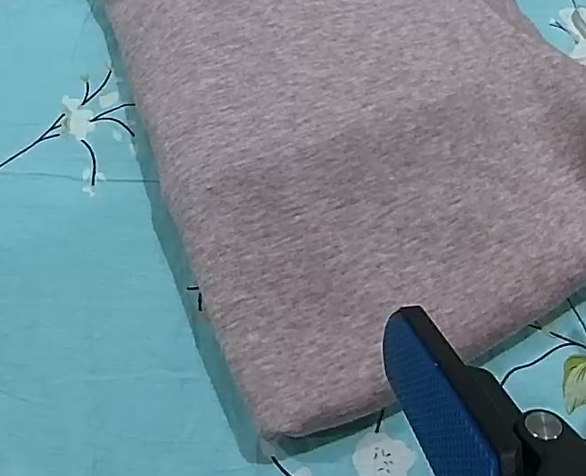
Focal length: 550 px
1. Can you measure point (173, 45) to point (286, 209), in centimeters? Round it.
10 centimeters
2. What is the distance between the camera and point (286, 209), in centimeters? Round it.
22 centimeters
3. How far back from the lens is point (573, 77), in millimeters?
234 millimeters
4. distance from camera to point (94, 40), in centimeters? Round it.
29 centimeters
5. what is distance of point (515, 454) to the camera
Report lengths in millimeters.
81 millimeters
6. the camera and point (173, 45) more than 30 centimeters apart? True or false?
false
